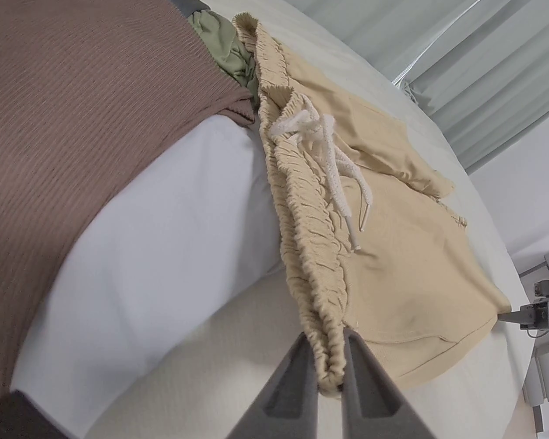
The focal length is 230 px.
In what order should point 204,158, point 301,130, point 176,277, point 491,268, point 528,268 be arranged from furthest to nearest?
1. point 528,268
2. point 491,268
3. point 301,130
4. point 204,158
5. point 176,277

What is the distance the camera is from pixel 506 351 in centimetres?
25.4

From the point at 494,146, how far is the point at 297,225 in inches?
92.54

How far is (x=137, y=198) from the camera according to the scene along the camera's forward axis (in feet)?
0.29

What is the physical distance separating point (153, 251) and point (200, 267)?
0.02 m

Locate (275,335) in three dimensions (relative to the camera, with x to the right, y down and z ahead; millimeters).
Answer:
(-2, 64, 119)

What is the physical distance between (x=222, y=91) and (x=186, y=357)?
149mm

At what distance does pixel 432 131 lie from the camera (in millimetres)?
929

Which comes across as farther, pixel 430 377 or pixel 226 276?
pixel 430 377

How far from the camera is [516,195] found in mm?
1317

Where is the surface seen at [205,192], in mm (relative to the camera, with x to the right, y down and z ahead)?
(-35, -13, 114)

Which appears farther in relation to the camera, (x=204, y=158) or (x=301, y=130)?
(x=301, y=130)

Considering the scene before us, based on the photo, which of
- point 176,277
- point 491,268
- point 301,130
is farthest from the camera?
point 491,268

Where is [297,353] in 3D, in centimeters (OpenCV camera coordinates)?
(0.6, 4.7, 7.2)

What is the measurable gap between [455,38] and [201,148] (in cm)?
152.2

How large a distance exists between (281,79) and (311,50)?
0.38m

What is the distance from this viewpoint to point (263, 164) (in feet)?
0.49

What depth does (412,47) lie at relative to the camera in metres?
0.88

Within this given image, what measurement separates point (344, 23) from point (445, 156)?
814mm

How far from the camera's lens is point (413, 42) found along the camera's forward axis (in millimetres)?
858

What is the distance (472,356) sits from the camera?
19.4 cm

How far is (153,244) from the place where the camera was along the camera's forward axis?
8.9 centimetres

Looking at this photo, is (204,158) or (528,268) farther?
(528,268)
